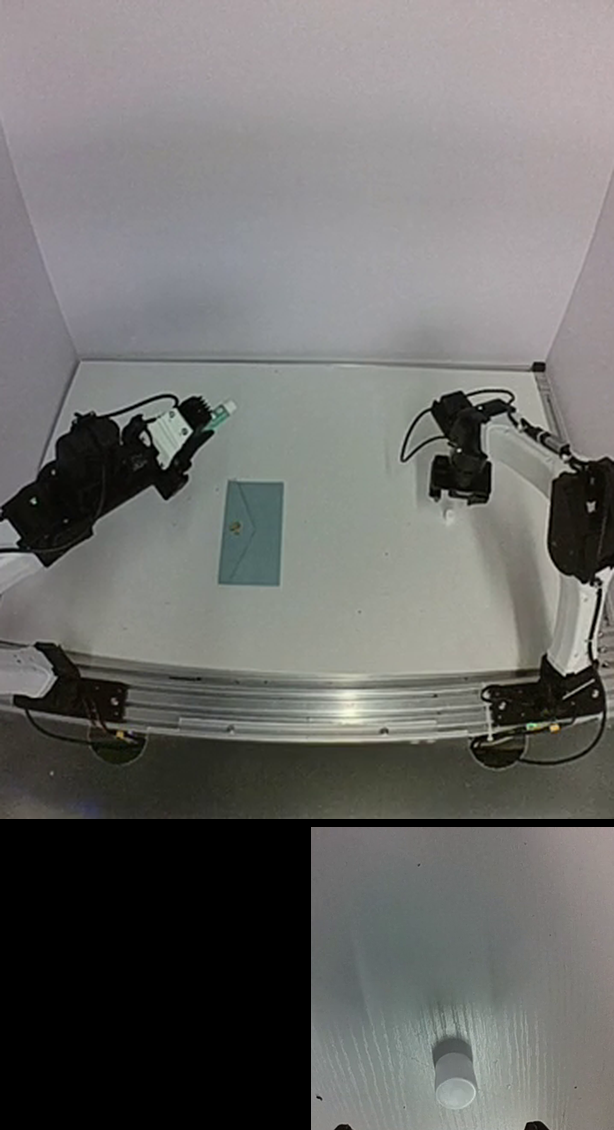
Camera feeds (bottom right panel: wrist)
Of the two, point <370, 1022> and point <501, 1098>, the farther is point <501, 1098>.
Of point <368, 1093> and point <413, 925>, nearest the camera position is point <413, 925>.
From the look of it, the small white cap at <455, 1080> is one hundred twenty-seven millimetres from the camera.
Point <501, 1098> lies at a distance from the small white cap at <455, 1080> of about forty-three millimetres.
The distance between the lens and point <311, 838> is one hundred six millimetres.
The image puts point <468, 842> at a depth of one hundred fourteen millimetres.
